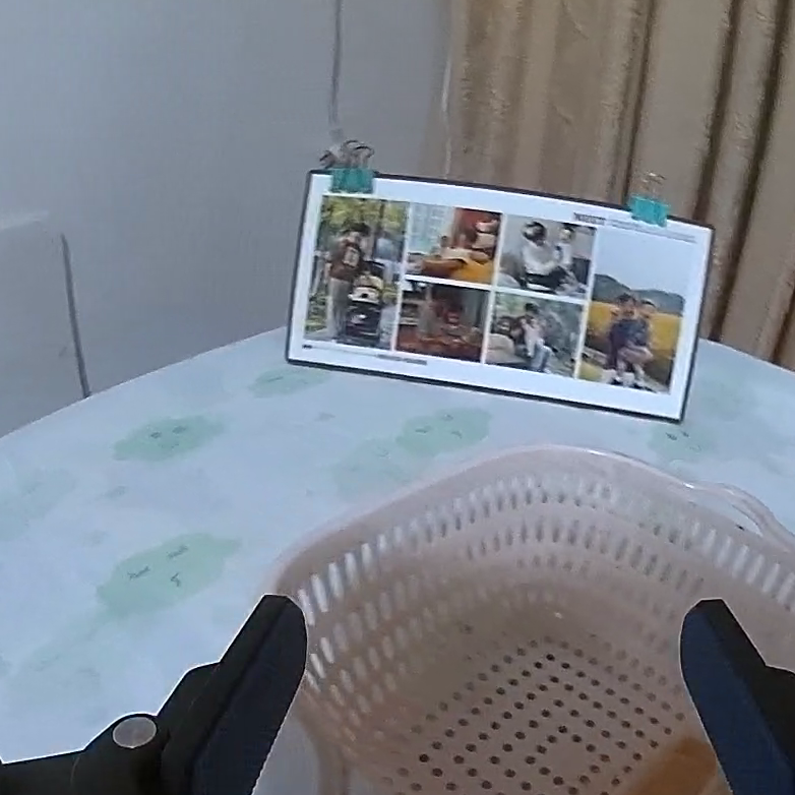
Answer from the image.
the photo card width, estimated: 138mm
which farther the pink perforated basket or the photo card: the photo card
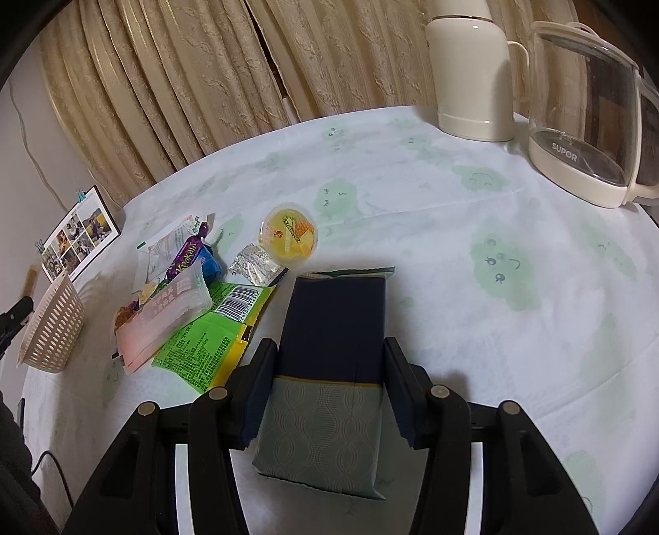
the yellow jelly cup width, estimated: 44mm
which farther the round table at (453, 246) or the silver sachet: the silver sachet
